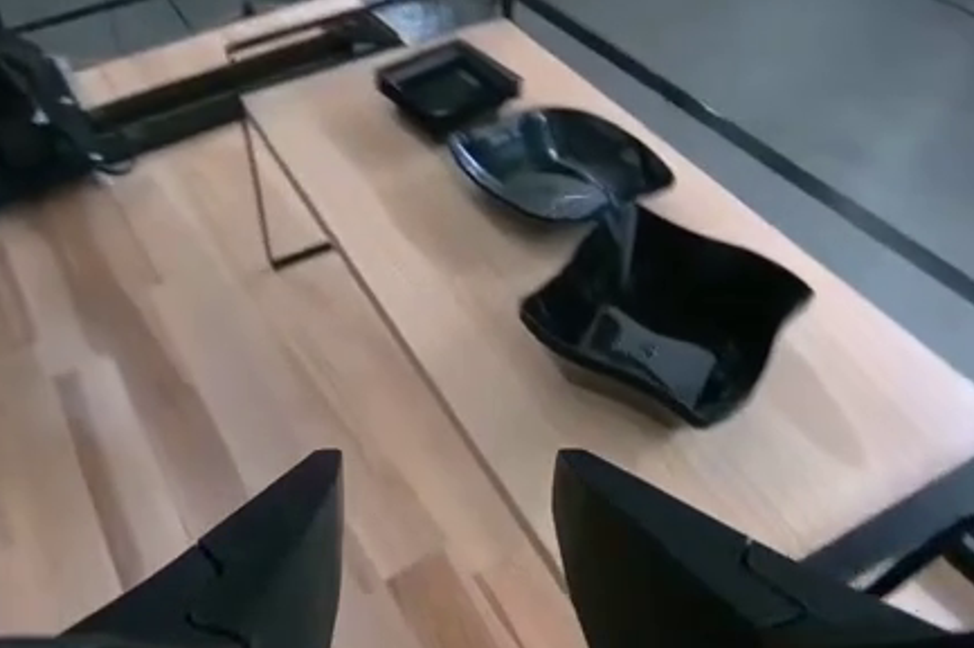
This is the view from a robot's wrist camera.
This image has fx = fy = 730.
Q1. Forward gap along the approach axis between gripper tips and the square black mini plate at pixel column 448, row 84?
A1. About 35.9cm along the axis.

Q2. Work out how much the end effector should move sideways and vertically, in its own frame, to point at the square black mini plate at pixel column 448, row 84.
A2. It's 2.3cm to the right and 5.2cm up in the gripper's frame.

